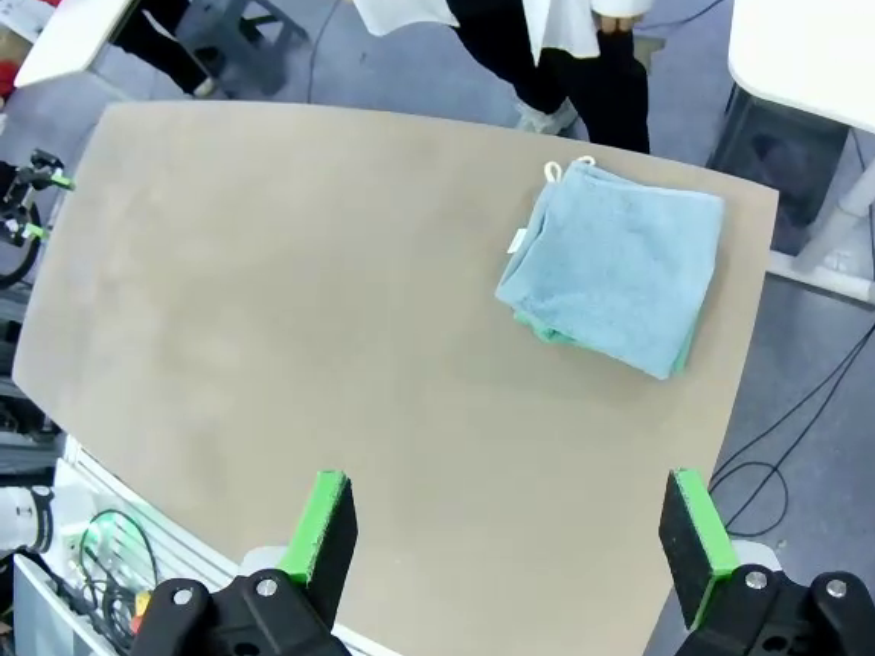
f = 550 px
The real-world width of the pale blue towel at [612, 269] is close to 18 centimeters.
